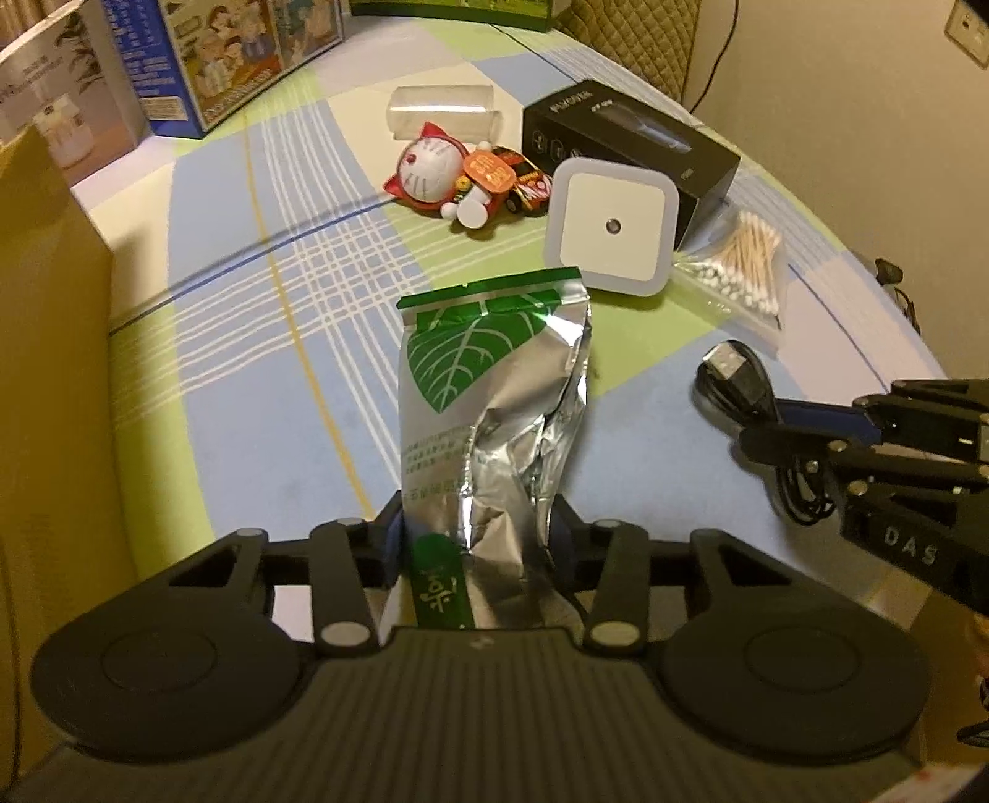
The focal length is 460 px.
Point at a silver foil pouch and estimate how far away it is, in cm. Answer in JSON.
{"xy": [492, 369], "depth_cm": 14.6}
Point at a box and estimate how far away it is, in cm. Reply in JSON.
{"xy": [197, 60], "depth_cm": 25.4}
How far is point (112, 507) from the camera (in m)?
0.16
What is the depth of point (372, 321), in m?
0.23
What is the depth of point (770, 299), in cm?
21.6
